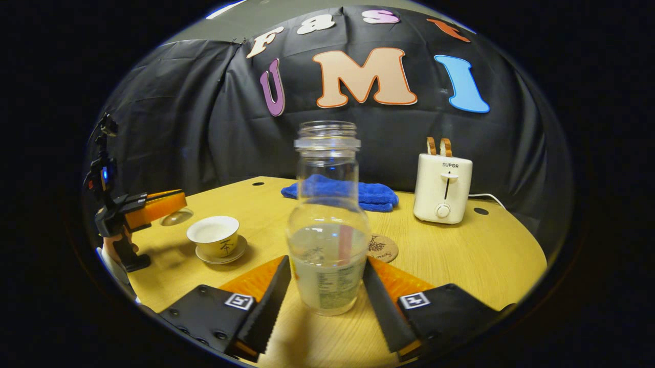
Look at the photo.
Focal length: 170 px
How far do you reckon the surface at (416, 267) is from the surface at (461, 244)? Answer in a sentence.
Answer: Measured in 3D, the distance from the surface at (416, 267) to the surface at (461, 244) is 12.0 cm.
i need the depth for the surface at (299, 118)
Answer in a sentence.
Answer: The camera sees the surface at (299, 118) at a depth of 64.9 cm.
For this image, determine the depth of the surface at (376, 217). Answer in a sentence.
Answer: The distance between the camera and the surface at (376, 217) comes out to 35.9 cm.
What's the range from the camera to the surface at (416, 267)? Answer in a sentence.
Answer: In this image, the depth of the surface at (416, 267) is roughly 18.5 cm.
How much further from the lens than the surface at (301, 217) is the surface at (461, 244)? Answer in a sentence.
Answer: From the camera, the surface at (461, 244) is more distant than the surface at (301, 217) by 10.9 cm.
